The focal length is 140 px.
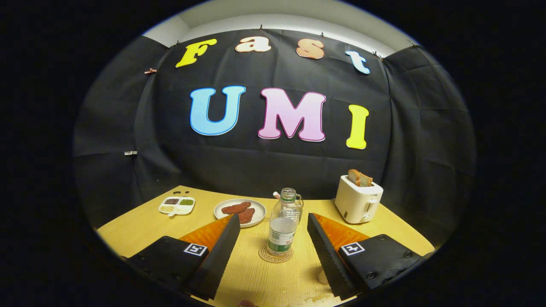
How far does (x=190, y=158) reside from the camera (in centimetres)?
65.6

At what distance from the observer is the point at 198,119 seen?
0.618m

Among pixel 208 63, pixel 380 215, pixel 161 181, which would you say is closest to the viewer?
pixel 380 215

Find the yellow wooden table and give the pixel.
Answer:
(140, 226)

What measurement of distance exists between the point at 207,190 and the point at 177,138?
38.0 cm

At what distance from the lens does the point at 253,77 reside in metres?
0.609

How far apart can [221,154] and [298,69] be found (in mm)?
676

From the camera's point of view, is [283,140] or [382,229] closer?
[382,229]

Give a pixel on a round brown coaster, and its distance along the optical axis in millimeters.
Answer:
(275, 254), 263 millimeters

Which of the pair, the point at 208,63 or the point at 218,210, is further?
the point at 208,63

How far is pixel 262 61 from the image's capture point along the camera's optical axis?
59.4 cm

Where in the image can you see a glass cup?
(299,205)

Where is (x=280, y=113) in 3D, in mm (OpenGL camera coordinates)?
(21, 256, -646)

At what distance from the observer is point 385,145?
0.739 m

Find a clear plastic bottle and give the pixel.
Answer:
(283,226)

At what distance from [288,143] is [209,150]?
40.2 centimetres

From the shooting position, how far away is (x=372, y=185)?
1.395 ft

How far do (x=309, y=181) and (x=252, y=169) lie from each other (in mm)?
302

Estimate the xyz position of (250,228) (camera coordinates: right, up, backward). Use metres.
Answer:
(-0.086, -0.261, -0.402)

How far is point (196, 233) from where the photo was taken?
90mm

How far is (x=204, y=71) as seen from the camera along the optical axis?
0.572 m
